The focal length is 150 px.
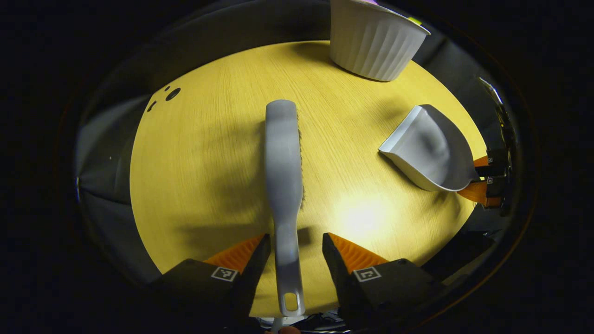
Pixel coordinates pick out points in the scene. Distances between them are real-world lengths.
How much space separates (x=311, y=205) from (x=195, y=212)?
0.472 feet

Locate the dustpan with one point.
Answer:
[429,148]

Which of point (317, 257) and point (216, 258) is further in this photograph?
point (317, 257)

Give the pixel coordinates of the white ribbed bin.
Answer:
(371, 41)

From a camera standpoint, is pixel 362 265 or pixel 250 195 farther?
pixel 250 195

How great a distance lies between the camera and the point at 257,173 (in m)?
0.158

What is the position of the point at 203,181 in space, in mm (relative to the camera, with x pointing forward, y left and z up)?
(158, 114, -18)

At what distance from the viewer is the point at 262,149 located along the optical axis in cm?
16.4

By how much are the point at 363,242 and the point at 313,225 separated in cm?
6.8

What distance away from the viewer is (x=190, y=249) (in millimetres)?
137

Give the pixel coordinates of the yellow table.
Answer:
[204, 153]

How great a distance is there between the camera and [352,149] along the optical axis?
0.166 meters

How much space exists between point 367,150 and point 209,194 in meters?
0.202

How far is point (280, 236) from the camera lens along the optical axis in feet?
0.349

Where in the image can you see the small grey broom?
[282,157]

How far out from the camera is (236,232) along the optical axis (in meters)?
0.145

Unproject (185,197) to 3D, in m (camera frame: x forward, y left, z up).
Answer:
(0.153, 0.146, -0.043)

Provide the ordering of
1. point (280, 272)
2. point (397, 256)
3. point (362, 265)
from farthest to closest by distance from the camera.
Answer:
point (397, 256) → point (280, 272) → point (362, 265)

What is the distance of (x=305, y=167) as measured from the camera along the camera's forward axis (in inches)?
6.35

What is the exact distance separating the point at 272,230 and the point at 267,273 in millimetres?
66

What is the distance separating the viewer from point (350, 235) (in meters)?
0.146
